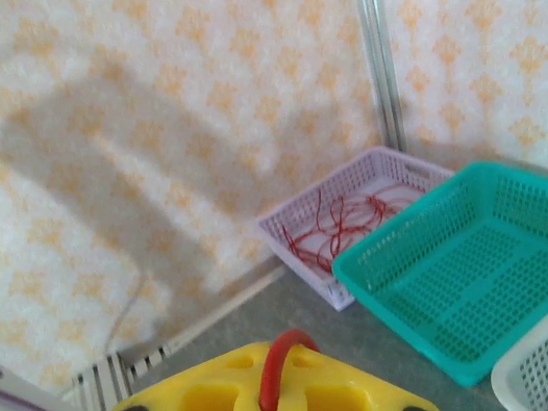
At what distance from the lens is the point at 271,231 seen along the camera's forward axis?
83.8 centimetres

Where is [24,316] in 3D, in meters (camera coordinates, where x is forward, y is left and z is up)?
(0.668, 0.414, -0.185)

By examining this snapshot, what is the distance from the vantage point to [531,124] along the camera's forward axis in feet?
2.074

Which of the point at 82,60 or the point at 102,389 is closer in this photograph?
the point at 82,60

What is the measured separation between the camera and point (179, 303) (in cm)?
81.2

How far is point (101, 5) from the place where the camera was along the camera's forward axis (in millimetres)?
566

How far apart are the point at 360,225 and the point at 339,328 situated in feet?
0.808

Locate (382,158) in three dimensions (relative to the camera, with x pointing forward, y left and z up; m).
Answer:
(0.902, -0.241, 0.104)

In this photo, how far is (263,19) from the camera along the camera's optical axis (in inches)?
27.02

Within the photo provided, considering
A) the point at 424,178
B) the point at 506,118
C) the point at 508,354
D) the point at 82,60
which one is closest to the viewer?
the point at 508,354

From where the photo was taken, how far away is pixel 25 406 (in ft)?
1.054

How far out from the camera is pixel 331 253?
0.793 meters

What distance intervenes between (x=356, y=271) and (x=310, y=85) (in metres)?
0.365

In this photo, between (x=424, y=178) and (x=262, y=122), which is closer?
(x=262, y=122)

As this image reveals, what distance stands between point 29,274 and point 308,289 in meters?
0.469

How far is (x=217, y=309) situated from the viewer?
2.623ft

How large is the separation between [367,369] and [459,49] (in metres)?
0.532
